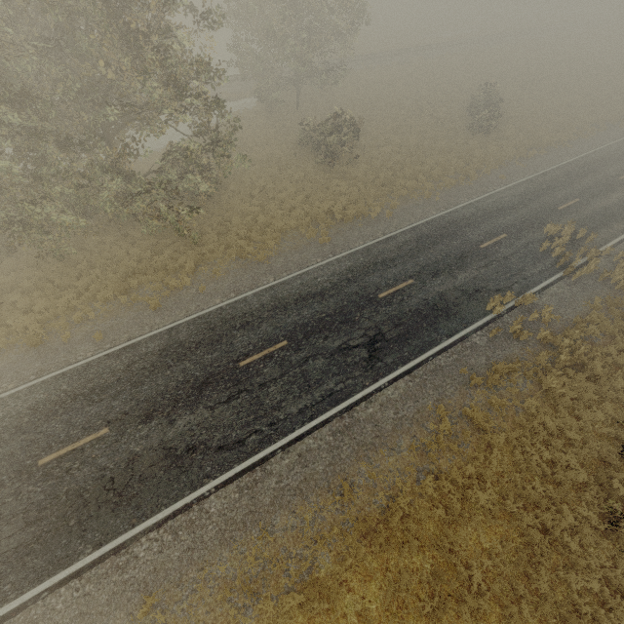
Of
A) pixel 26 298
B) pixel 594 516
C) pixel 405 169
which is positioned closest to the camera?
pixel 594 516

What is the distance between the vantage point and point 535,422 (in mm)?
11516

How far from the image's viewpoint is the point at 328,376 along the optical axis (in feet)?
42.1

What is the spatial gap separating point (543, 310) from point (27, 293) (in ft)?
84.4

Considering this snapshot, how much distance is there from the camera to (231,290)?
52.9 feet

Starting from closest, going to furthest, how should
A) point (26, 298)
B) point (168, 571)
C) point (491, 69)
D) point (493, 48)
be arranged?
point (168, 571)
point (26, 298)
point (491, 69)
point (493, 48)

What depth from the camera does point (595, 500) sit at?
408 inches

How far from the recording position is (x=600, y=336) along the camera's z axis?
562 inches

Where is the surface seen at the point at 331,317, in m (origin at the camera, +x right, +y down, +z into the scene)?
(0.89, 0.25, 14.67)

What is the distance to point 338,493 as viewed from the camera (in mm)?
10430

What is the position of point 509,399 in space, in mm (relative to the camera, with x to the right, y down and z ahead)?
(7925, 3503, 12523)

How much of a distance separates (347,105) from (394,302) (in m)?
25.8

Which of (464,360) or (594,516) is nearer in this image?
(594,516)

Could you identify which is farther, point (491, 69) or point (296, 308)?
point (491, 69)

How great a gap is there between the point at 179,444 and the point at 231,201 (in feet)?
50.1

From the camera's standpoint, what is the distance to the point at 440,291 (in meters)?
15.8

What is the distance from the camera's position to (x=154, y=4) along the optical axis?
395 inches

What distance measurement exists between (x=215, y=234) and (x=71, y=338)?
920 centimetres

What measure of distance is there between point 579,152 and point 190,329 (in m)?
33.0

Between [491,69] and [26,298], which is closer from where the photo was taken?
[26,298]

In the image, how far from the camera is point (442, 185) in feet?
73.2

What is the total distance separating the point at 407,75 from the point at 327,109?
14.9m
